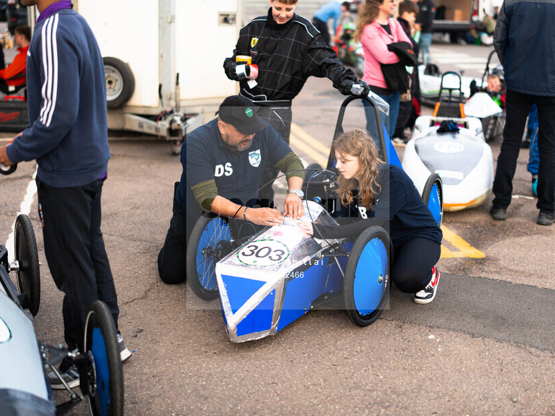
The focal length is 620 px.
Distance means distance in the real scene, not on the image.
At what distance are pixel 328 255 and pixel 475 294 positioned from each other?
1.18 metres

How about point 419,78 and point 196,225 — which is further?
point 419,78

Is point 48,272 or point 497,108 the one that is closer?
point 48,272

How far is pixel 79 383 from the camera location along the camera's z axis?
9.23 feet

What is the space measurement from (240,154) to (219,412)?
170cm

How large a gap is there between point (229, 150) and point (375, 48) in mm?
2881

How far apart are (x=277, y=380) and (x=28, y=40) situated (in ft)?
25.1

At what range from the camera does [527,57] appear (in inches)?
200

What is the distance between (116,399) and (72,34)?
4.96 feet

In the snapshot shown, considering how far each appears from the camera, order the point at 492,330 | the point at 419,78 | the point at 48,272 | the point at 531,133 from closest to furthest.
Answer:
1. the point at 492,330
2. the point at 48,272
3. the point at 531,133
4. the point at 419,78

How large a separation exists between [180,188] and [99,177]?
1157 millimetres

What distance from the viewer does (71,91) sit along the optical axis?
8.64 ft

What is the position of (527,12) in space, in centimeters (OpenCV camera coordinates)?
(204, -159, 502)

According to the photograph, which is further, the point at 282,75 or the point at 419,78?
the point at 419,78

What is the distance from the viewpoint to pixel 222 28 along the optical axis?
283 inches

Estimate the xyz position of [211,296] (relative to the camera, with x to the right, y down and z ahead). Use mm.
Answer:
(-422, 562, 3945)

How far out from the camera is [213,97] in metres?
7.38

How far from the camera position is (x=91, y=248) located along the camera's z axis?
3.02 meters

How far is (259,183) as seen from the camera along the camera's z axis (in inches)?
163

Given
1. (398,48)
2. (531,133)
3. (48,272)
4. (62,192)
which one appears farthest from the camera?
(531,133)

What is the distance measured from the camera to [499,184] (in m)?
5.43

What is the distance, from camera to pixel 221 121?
377cm

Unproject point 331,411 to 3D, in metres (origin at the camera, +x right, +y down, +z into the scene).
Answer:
(0.25, 0.95, 2.88)
